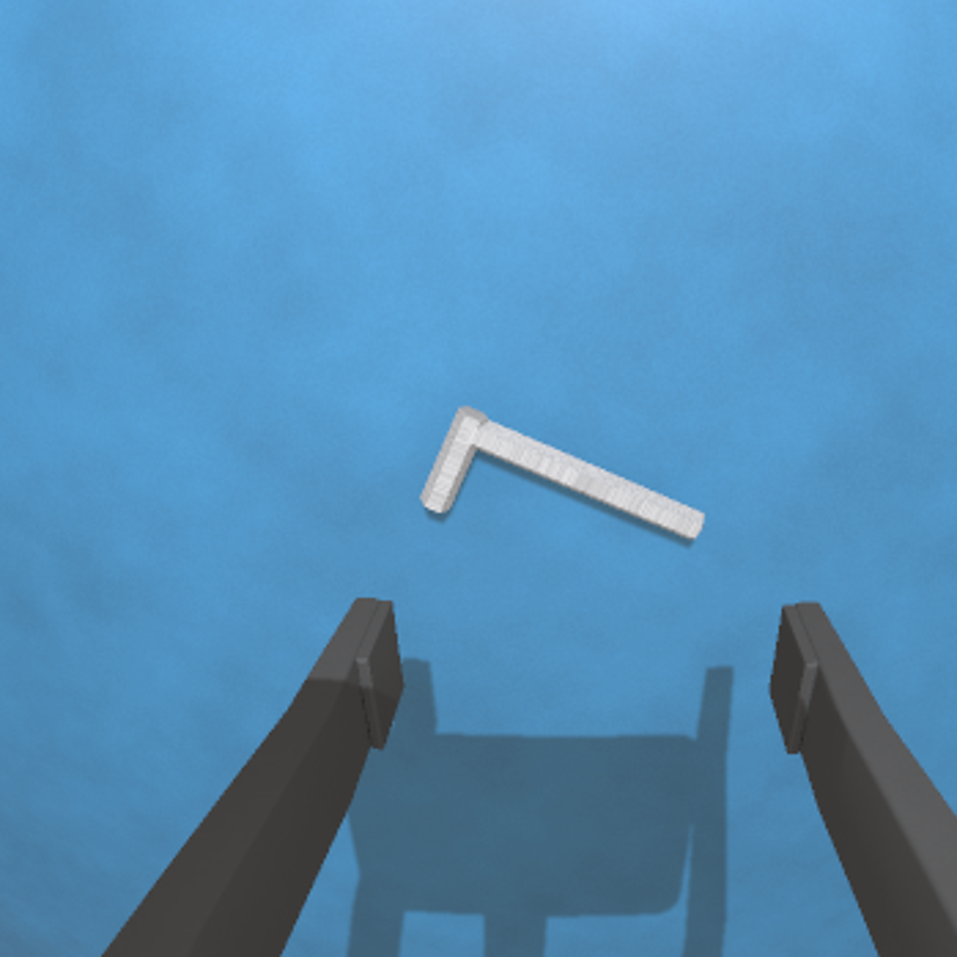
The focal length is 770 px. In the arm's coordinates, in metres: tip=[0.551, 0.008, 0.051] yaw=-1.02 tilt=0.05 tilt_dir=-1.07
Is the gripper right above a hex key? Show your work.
Hex key: at (549, 467)
Where the gripper would land: (577, 518)
Gap right in the image ≈ -0.006 m
Gap up in the image ≈ 0.014 m
Image right, in the arm's axes = (cos(yaw), sin(yaw)) = (cos(-1.02), sin(-1.02)) = (0.523, -0.852)
Image up, in the arm's axes = (-sin(yaw), cos(yaw)) = (0.852, 0.523)
Move = gap right × image right + gap up × image up = -0.006 × (0.523, -0.852) + 0.014 × (0.852, 0.523) = (0.009, 0.012) m
New position = tip + move = (0.551, 0.008) + (0.009, 0.012) = (0.560, 0.020) m
Length of the move = √(0.009² + 0.012²) = 0.015 m
Lined up (within 0.02 m)? 0.015 < 0.02, so yes
